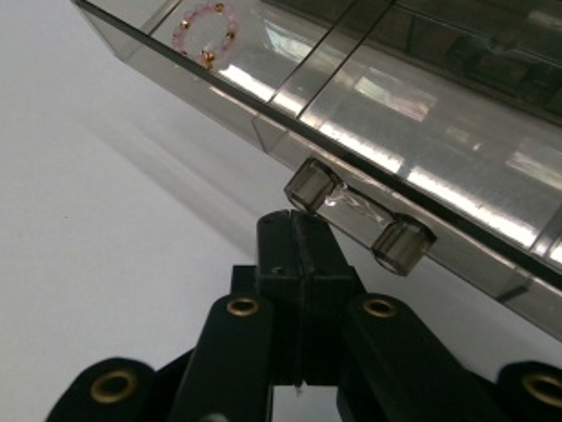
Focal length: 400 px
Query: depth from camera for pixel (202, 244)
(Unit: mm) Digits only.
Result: 144
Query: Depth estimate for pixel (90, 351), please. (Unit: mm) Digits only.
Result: 134
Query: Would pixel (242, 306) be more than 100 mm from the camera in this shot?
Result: no
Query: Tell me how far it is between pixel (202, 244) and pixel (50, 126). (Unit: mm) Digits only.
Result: 105
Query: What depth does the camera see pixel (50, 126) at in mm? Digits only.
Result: 182
